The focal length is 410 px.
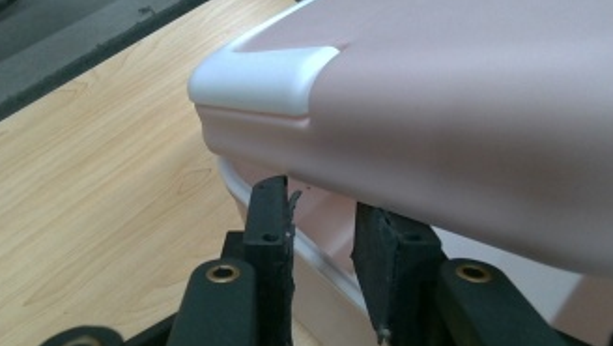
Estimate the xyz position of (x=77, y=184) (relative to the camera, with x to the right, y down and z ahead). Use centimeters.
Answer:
(-18.1, 0.9, 30.6)

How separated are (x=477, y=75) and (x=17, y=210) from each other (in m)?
0.34

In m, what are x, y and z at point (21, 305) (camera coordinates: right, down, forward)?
(-0.187, 0.087, 0.249)

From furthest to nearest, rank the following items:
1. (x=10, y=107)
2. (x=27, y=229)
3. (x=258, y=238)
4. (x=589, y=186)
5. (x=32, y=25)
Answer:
(x=32, y=25) → (x=10, y=107) → (x=27, y=229) → (x=258, y=238) → (x=589, y=186)

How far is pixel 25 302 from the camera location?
0.25 meters

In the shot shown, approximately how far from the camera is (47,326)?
24.1 centimetres

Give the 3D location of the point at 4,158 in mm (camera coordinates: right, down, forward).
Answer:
(-254, -13, 322)

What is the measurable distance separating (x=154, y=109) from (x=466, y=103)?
33.3 cm

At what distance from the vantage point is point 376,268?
87 mm

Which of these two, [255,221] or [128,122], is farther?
[128,122]

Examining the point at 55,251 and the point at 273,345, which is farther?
the point at 55,251

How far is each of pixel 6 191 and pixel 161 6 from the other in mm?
1314

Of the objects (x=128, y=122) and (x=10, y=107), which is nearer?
(x=128, y=122)

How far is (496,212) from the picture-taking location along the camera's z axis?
0.221 feet

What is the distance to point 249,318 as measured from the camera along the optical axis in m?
0.06

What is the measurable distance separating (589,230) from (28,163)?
0.37m

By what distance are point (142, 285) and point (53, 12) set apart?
1571 mm

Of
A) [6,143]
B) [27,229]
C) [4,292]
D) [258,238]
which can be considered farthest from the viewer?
[6,143]

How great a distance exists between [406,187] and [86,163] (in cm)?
31.0

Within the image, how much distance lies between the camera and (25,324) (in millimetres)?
242

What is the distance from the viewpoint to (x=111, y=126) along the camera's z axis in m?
0.34

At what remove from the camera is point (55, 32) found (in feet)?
4.45

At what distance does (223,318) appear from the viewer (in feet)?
0.19
